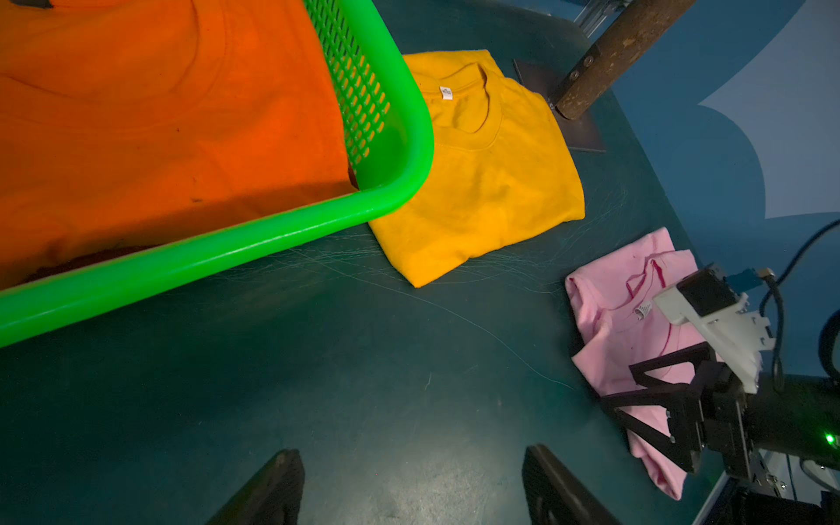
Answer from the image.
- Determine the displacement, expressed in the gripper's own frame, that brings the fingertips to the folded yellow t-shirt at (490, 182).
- 0.078 m right, then 0.027 m up, then 0.255 m forward
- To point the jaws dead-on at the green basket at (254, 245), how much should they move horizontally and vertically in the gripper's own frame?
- 0.071 m left, then 0.040 m up
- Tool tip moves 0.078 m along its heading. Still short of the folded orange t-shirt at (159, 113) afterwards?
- yes
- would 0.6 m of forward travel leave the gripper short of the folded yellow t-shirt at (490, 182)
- no
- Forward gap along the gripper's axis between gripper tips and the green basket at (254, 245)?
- ~0.057 m
